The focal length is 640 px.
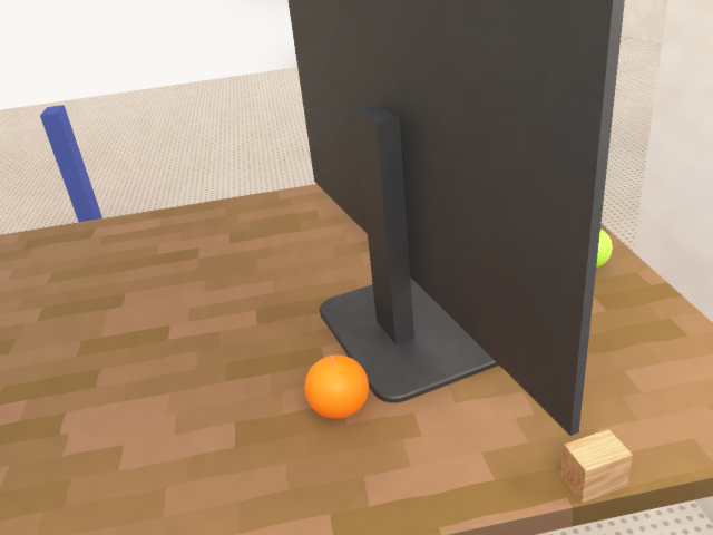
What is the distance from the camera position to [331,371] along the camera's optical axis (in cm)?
65.1

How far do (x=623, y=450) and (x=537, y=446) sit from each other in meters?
0.09

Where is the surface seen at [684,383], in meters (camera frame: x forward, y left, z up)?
(0.671, -0.342, -0.121)

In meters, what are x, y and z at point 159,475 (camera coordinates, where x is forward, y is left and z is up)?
(0.637, 0.195, -0.206)

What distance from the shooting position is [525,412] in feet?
2.16

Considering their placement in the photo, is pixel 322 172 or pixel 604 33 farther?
pixel 322 172

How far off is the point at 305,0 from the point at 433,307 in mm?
411

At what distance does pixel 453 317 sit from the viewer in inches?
25.43

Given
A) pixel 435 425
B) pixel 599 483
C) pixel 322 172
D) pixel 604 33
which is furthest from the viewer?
pixel 322 172

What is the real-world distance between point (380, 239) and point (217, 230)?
1.539ft

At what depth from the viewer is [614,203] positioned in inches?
100.09

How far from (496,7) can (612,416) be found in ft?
1.37

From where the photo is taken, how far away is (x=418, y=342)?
2.489 feet

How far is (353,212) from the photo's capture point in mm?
850

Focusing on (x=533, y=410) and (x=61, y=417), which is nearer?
(x=533, y=410)

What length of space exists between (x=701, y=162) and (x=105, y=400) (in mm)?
1053

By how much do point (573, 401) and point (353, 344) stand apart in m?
0.33

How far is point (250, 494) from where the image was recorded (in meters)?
0.60

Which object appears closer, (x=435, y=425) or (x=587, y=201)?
(x=587, y=201)

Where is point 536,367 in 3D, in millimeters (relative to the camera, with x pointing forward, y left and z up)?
(522, -146, -81)

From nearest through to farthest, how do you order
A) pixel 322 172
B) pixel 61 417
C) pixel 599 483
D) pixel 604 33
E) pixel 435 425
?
pixel 604 33, pixel 599 483, pixel 435 425, pixel 61 417, pixel 322 172

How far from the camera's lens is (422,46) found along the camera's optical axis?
546 millimetres

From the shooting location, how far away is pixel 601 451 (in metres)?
0.55
